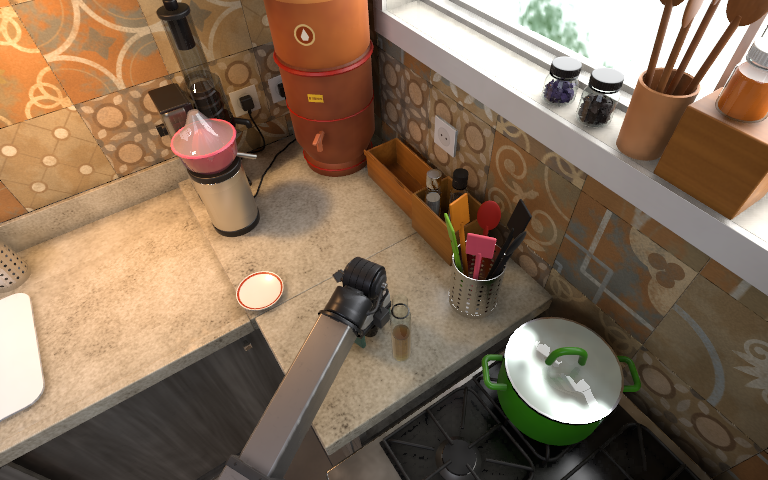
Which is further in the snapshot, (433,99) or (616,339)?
(433,99)

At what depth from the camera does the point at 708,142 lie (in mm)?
646

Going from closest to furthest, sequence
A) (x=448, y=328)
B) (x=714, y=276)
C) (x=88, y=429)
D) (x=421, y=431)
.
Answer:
(x=714, y=276) < (x=421, y=431) < (x=448, y=328) < (x=88, y=429)

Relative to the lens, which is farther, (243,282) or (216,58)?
(216,58)

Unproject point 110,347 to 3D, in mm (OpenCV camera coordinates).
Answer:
(-642, 252, 1085)

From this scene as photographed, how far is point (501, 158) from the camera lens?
104.4cm

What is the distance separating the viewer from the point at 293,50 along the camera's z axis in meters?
1.11

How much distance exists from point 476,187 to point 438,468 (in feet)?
2.16

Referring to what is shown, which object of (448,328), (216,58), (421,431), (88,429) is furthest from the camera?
(216,58)

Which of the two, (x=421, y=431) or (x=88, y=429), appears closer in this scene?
(x=421, y=431)

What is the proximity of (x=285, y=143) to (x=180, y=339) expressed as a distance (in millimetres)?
733

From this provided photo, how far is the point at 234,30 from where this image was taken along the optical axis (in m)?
1.26

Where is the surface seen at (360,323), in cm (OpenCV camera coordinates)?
(-4.4, 15.5, 85.9)

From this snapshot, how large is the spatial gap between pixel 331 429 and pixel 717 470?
75.9 centimetres

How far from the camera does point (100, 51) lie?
1.11m

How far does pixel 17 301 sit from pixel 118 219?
0.32 m

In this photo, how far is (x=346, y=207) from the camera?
133.2 centimetres

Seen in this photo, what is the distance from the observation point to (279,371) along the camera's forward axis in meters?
1.46

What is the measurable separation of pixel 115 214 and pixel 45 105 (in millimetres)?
360

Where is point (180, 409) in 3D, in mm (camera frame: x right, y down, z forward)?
(-568, 473, 1291)

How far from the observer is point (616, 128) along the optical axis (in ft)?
2.70

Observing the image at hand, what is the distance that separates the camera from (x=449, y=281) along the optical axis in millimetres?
1146

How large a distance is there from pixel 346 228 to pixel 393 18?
55.0 centimetres
